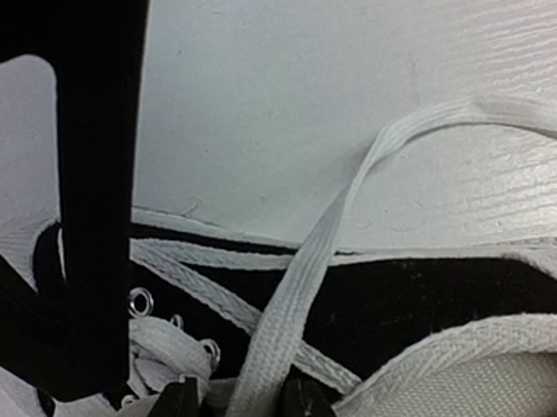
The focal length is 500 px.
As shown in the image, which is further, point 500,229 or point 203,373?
point 500,229

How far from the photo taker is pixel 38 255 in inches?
5.96

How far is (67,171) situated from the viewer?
0.058 meters

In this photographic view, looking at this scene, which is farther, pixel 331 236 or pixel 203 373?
pixel 331 236

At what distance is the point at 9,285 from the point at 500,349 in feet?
0.281

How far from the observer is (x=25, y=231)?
0.207 m

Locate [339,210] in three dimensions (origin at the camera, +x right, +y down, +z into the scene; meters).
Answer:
(0.020, 0.001, 0.163)

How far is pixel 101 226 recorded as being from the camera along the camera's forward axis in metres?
0.065

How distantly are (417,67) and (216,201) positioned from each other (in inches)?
3.41

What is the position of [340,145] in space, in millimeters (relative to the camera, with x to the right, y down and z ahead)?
(21, -22, 169)

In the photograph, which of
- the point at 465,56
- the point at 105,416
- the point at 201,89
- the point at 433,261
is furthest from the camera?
the point at 201,89

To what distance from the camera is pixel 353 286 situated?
100 mm

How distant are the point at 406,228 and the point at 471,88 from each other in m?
0.052

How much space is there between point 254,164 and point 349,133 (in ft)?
0.117

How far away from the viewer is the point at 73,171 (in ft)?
0.192

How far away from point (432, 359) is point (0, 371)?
15.0 centimetres

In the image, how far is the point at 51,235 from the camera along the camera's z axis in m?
0.152

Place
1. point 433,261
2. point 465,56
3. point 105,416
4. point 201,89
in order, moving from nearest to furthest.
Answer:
point 433,261 < point 105,416 < point 465,56 < point 201,89

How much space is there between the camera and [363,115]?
16.7 cm

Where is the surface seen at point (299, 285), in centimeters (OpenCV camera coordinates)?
(0.4, 1.6, 10.4)

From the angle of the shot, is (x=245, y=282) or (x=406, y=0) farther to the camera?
(x=406, y=0)

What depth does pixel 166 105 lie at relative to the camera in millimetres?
190

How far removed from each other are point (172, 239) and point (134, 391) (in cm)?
4.3
